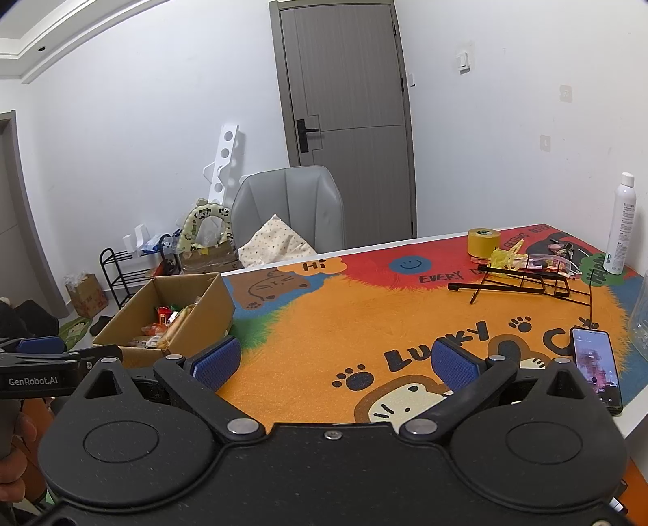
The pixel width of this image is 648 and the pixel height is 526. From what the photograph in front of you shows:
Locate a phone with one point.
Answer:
(595, 368)

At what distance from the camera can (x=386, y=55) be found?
1.72 meters

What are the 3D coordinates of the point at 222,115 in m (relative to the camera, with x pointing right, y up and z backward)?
(-0.690, 0.999, -1.802)

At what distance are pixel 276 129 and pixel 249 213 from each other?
0.97 meters

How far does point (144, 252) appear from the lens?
6.265ft

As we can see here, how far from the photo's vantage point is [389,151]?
200.7cm

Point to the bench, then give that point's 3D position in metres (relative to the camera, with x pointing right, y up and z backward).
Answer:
(324, 323), at (0.000, -0.100, -0.494)

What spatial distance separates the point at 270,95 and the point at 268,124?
0.21 m

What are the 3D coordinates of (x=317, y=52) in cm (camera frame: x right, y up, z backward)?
(-5.2, 141.5, -168.4)

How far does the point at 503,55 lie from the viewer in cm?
78.3

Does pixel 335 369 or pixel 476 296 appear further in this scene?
pixel 476 296

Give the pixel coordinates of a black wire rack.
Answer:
(527,283)

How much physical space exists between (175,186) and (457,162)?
183.7 centimetres

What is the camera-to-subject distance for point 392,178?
82.22 inches

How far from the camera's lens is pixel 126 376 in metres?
0.07

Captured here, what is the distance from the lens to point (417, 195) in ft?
6.91

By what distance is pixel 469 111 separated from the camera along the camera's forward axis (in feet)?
3.78

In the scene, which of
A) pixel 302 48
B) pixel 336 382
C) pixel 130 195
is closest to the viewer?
pixel 336 382

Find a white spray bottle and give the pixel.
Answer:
[623, 225]

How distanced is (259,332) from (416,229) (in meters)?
1.96

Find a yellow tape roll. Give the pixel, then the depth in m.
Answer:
(483, 242), 0.605 m

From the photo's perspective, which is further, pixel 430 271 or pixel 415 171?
pixel 415 171
